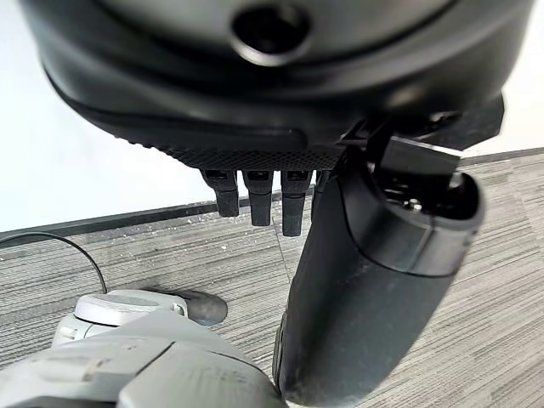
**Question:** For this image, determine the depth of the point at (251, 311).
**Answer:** The depth is 56.0cm.

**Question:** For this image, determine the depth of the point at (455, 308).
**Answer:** The depth is 71.4cm.

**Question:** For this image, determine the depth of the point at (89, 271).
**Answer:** The depth is 48.2cm.

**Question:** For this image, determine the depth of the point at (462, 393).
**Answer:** The depth is 66.8cm.

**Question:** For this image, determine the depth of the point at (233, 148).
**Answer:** The depth is 6.5cm.

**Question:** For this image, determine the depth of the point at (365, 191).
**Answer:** The depth is 5.3cm.

